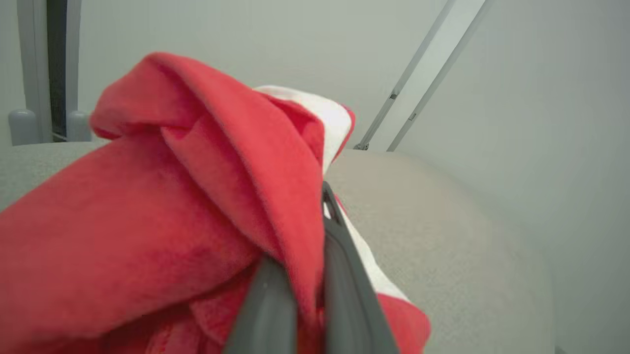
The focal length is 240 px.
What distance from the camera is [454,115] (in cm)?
96.6

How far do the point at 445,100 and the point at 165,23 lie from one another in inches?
39.35

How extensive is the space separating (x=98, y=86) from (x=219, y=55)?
9.53 inches

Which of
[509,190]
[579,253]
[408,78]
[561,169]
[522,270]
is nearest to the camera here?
[522,270]

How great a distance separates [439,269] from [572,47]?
2.854 ft

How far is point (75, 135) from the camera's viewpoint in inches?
17.96

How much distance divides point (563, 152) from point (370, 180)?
28.06 inches

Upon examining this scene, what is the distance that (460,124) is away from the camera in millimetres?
948

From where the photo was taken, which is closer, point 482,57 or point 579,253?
point 579,253

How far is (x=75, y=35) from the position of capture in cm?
37.3

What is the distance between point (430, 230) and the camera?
0.40 m

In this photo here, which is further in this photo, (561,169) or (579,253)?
(561,169)

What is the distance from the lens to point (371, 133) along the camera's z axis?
3.984 ft

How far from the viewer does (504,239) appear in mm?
538

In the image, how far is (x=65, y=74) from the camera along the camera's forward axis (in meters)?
0.40

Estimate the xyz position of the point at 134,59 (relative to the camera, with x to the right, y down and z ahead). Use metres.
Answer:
(-0.342, -0.223, 0.447)

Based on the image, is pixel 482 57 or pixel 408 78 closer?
pixel 482 57

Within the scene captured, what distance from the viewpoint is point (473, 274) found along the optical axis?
349 mm

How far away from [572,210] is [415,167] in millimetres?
478

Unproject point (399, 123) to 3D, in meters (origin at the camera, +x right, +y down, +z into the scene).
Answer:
(0.424, -0.257, 1.174)

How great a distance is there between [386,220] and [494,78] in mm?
849

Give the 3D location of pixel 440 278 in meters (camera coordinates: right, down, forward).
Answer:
(0.162, 0.131, 0.302)

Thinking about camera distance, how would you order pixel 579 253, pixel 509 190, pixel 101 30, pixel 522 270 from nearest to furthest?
pixel 101 30, pixel 522 270, pixel 579 253, pixel 509 190
